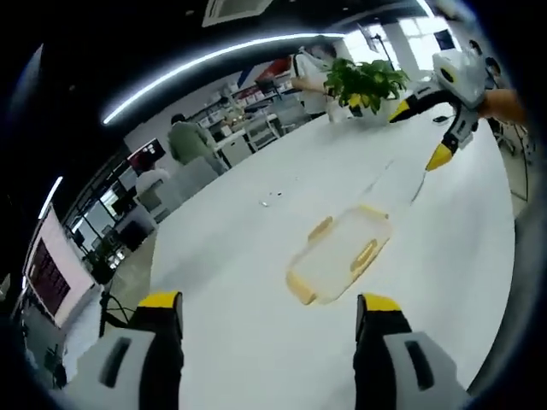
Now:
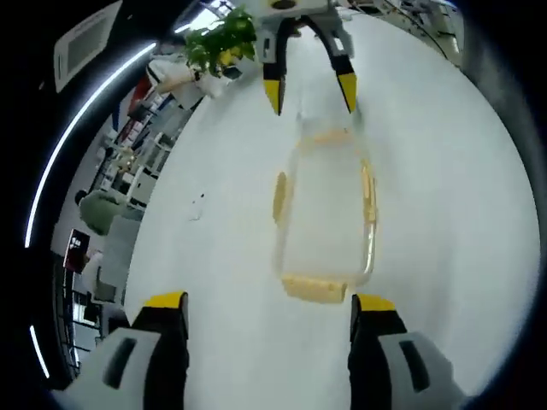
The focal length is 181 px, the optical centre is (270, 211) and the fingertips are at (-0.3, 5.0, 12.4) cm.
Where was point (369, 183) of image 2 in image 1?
[368, 254]
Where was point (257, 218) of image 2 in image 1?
[301, 231]
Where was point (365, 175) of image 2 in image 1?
[368, 249]
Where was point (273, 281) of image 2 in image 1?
[282, 273]
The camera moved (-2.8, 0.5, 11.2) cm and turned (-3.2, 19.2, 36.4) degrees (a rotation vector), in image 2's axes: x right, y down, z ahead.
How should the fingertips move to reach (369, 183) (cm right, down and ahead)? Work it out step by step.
Match in image 1: (368, 254)
Lens distortion: too large to triangulate
Estimated depth ≈ 16.3 cm
Right of the camera ≈ 10.1 cm
Down from the camera ≈ -2.9 cm
From the fingertips = (right, down, depth) − fingertips = (10.1, -2.9, 16.3) − (-0.3, 5.0, 12.4) = (10.4, -7.9, 3.9) cm
Between the fingers? no
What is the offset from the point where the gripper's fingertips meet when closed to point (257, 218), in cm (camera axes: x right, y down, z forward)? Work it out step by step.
Match in image 1: (301, 231)
Lens distortion: too large to triangulate
Estimated depth ≈ 24.9 cm
Right of the camera = (x − centre x) × depth ÷ focal length = (257 − 270) × 24.9 ÷ 181 = -1.8 cm
Down from the camera = (y − centre y) × depth ÷ focal length = (218 − 211) × 24.9 ÷ 181 = 1.0 cm
From the fingertips = (right, down, depth) − fingertips = (-1.8, 1.0, 24.9) − (-0.3, 5.0, 12.4) = (-1.5, -4.0, 12.5) cm
Between the fingers? no
